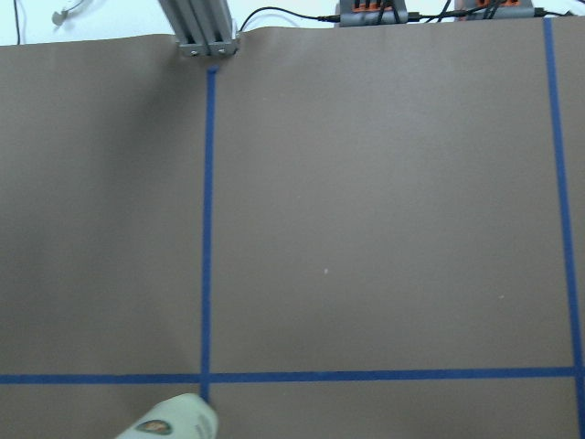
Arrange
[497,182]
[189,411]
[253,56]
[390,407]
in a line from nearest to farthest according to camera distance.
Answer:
[189,411] → [390,407] → [497,182] → [253,56]

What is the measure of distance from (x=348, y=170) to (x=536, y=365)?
287 mm

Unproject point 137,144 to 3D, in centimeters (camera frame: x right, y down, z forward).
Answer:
(-18.5, -8.7, 50.3)

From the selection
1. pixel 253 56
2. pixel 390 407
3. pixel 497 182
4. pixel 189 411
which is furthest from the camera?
pixel 253 56

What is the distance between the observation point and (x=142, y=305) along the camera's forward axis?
474mm

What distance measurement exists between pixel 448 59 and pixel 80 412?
57.8cm

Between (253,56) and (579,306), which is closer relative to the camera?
(579,306)

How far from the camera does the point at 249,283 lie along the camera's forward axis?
47.1 cm

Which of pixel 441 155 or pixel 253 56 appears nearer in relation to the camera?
pixel 441 155

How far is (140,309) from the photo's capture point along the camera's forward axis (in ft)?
1.553

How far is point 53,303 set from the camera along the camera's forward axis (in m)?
0.480

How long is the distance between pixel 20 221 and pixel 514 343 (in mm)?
573

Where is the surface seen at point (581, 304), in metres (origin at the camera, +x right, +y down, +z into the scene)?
(0.309, 0.092, 0.449)

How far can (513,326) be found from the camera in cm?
44.9

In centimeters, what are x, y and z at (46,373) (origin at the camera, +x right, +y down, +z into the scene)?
(-27.5, 17.3, 46.8)

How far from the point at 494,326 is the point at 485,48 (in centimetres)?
32.0

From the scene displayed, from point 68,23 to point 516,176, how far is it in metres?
0.648

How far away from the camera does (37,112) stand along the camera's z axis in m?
0.517

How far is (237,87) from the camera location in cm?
50.8

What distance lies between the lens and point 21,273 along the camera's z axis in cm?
48.7

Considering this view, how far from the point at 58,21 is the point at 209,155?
1.148 feet

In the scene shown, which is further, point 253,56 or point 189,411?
point 253,56

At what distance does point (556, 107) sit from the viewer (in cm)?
48.3
